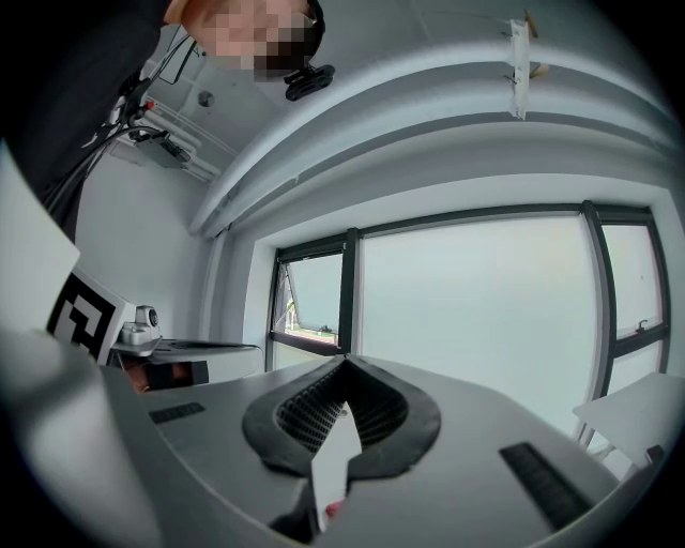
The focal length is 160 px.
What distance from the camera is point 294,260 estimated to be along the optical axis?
1.47m

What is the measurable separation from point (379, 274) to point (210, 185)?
2.42m

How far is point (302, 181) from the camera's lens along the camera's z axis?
3.214 feet

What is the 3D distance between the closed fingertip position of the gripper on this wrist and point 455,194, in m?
0.92

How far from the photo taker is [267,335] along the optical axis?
4.759 ft

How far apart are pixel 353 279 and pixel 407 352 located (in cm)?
56.7

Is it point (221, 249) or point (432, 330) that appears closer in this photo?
point (432, 330)

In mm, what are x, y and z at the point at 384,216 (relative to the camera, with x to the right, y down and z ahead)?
(252, -369, 964)

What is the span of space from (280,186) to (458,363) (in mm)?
1660

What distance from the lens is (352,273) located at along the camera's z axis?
3.533 ft

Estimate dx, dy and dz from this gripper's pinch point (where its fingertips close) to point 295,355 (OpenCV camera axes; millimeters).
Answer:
(-427, 665, 1225)

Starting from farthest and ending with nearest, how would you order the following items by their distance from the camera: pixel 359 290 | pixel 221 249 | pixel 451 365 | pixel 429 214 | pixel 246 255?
pixel 221 249 → pixel 246 255 → pixel 359 290 → pixel 429 214 → pixel 451 365

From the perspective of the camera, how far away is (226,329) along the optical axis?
150.2 centimetres

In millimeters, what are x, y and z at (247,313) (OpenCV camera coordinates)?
(-869, 337, 1312)

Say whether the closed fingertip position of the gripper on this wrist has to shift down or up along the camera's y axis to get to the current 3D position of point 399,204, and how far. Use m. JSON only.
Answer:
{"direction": "up", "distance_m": 0.443}

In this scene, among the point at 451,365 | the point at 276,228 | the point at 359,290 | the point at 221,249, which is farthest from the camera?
the point at 221,249

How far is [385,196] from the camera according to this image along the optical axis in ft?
2.50

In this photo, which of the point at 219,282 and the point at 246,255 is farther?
the point at 219,282

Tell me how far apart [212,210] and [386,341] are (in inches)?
70.87

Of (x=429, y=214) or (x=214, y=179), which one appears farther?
(x=214, y=179)

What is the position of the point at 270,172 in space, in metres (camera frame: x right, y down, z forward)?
(-0.461, -0.639, 0.856)

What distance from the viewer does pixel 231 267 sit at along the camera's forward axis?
1647 mm

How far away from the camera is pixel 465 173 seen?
0.56 meters

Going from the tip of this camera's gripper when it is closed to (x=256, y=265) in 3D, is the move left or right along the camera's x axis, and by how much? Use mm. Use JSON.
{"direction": "left", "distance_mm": 819}

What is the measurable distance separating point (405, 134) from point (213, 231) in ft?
6.70

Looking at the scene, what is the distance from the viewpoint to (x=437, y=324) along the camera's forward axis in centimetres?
83.0

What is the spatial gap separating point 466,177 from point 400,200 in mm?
339
